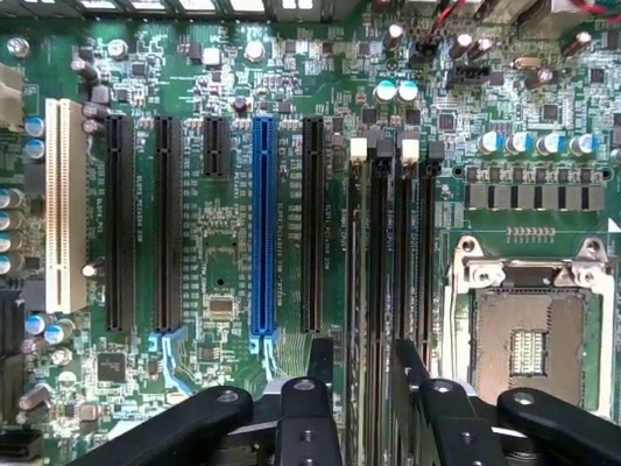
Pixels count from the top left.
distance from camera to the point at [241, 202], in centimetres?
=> I'd estimate 20 cm.
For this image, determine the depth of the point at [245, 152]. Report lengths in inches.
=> It's 8 in away.
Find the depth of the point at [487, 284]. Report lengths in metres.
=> 0.19 m from the camera.
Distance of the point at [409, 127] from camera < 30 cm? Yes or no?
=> Yes
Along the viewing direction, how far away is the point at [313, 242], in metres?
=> It's 0.20 m away.
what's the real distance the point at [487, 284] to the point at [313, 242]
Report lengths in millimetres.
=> It comes to 77 mm.
